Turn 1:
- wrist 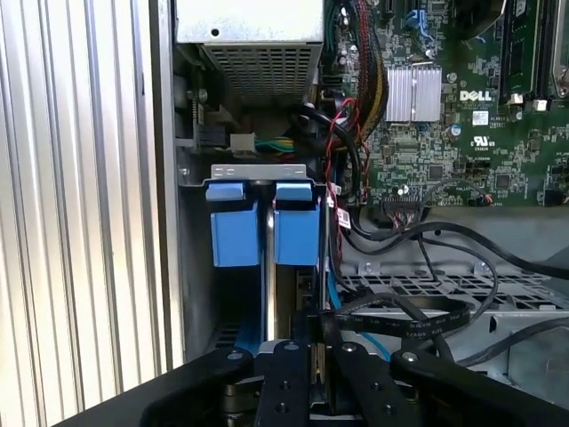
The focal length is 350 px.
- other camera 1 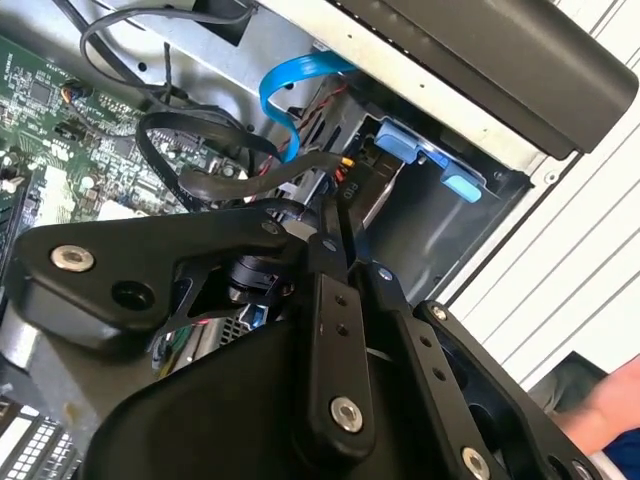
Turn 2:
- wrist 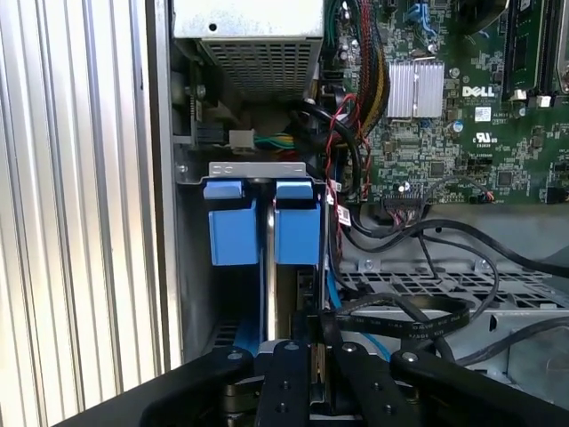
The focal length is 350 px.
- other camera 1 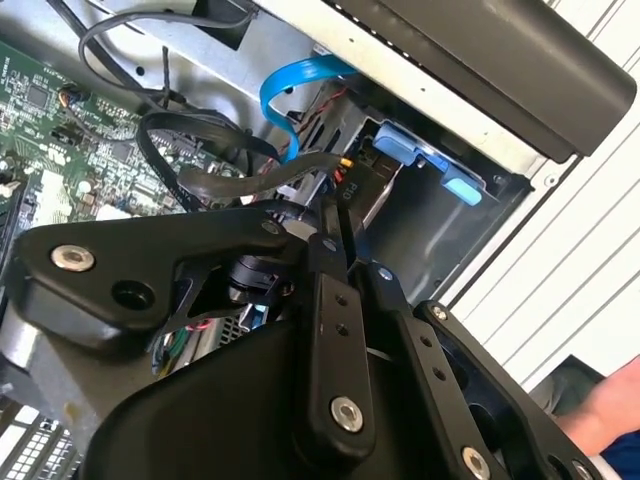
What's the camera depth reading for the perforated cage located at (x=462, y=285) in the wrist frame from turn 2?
About 28.0 cm from the camera.

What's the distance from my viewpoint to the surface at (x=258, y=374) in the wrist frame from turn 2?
Close to 10.3 cm.

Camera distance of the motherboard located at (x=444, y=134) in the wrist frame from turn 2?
Somewhere near 29.3 cm.

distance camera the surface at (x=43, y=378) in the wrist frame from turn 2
33.4 cm or so.

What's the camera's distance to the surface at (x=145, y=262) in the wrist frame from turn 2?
Roughly 32.3 cm.

